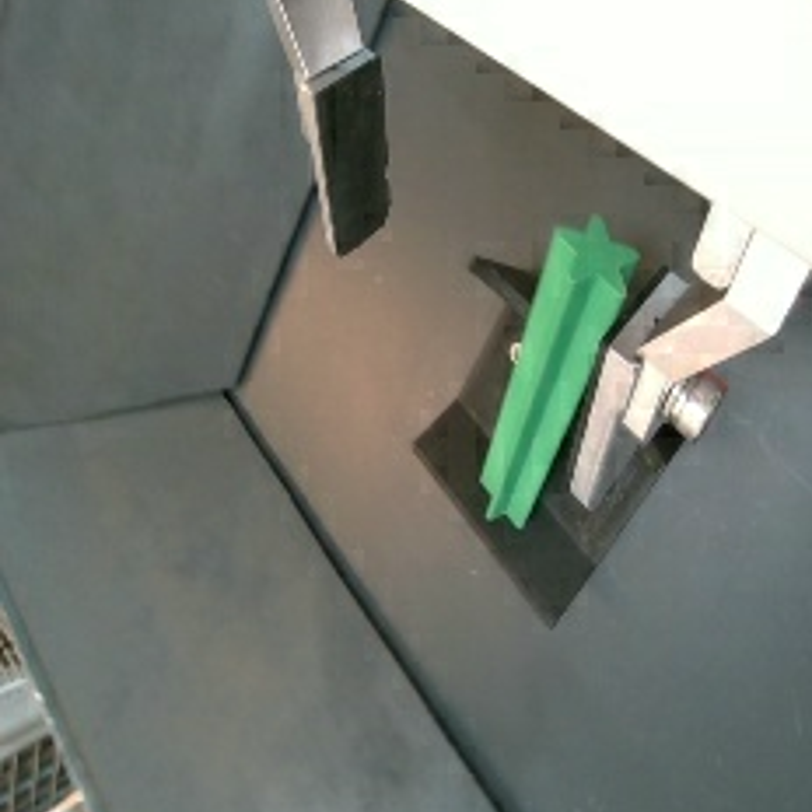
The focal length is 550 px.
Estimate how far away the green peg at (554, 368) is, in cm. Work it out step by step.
True size ≈ 14.9 cm
Opposite edges: (506, 514), (604, 222)
Size in pixels = sqrt((604 - 506)^2 + (514 - 222)^2) = 308 px
Depth = focal length * true size / size in pixels = 550 * 14.9 / 308 = 26.6 cm
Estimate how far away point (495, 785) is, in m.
0.386
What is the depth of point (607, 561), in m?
0.331
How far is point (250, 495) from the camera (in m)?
0.453
